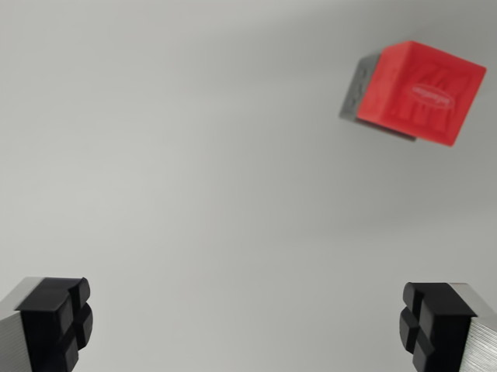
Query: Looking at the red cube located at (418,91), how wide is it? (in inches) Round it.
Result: roughly 2 in
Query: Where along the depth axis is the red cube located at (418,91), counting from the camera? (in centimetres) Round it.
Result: 26 cm or so.
